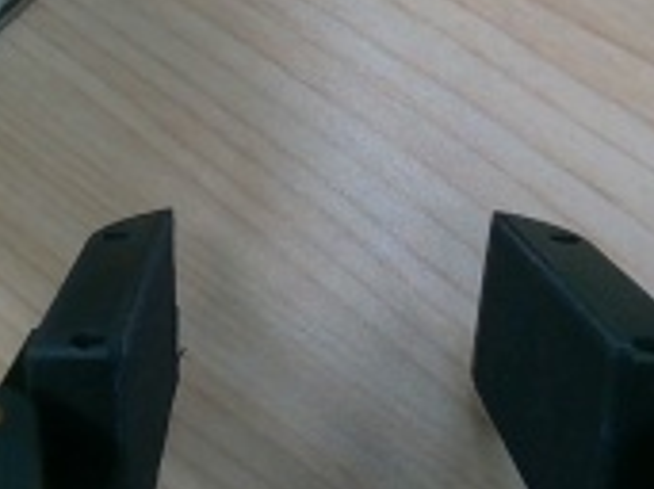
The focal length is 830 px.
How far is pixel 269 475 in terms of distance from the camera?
0.109 m

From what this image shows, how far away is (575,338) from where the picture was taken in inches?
3.06

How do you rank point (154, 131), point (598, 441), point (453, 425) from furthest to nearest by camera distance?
point (154, 131), point (453, 425), point (598, 441)

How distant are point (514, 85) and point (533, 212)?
23mm

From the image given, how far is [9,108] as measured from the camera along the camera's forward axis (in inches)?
5.31

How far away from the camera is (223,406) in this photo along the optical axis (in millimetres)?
113

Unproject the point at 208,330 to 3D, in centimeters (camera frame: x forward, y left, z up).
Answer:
(11.8, 1.7, -1.2)

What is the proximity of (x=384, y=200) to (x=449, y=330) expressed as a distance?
0.074 feet

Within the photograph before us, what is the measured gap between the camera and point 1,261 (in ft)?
0.401

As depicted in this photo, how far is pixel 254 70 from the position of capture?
0.139 metres

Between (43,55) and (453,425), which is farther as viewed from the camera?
(43,55)

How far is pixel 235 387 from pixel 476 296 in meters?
0.037

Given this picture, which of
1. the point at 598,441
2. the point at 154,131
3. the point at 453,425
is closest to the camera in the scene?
the point at 598,441

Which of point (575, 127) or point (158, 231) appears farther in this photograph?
point (575, 127)

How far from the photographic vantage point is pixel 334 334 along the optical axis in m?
0.118

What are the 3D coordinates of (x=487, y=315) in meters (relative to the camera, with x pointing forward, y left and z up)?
(0.102, -0.019, -0.008)

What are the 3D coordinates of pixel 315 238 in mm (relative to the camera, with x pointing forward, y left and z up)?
(125, 2, 1)

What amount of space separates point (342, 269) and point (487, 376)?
2.5cm

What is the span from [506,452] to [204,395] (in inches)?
1.61

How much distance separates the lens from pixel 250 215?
0.126m

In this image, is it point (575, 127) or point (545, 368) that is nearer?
point (545, 368)

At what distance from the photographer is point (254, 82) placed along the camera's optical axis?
0.137 metres
